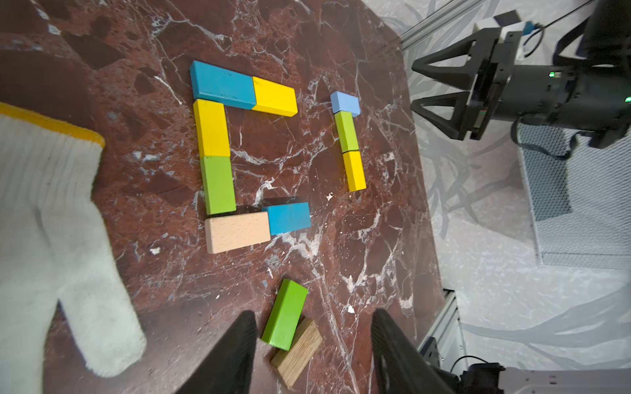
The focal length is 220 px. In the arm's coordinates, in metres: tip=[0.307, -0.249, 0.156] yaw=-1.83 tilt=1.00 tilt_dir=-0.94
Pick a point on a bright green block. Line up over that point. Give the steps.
Bright green block: at (345, 123)
Going straight down, the gripper lands at: (200, 287)
Error right in the image ≈ 0.188 m
Error up in the image ≈ 0.220 m
Image right, in the arm's axes = (cos(yaw), sin(yaw)) = (cos(-1.83), sin(-1.83)) = (-0.256, -0.967)
Image up, in the arm's axes = (-sin(yaw), cos(yaw)) = (0.967, -0.256)
Move = error right × image right + error up × image up = 0.188 × (-0.256, -0.967) + 0.220 × (0.967, -0.256) = (0.165, -0.238) m
Goal = tip + move = (0.307, -0.249) + (0.165, -0.238) = (0.472, -0.487) m
Length of the move = √(0.165² + (-0.238)²) = 0.290 m
Already lined up (within 0.02 m)? 0.290 ≥ 0.02, so no
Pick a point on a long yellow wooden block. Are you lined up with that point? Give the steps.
Long yellow wooden block: at (353, 166)
Going straight down, the gripper lands at: (200, 287)
Error right in the image ≈ 0.209 m
Error up in the image ≈ 0.157 m
Image right, in the arm's axes = (cos(yaw), sin(yaw)) = (cos(-1.83), sin(-1.83)) = (-0.256, -0.967)
Image up, in the arm's axes = (-sin(yaw), cos(yaw)) = (0.967, -0.256)
Move = error right × image right + error up × image up = 0.209 × (-0.256, -0.967) + 0.157 × (0.967, -0.256) = (0.098, -0.242) m
Goal = tip + move = (0.307, -0.249) + (0.098, -0.242) = (0.405, -0.491) m
Length of the move = √(0.098² + (-0.242)²) = 0.261 m
Lined up (within 0.02 m)? 0.261 ≥ 0.02, so no
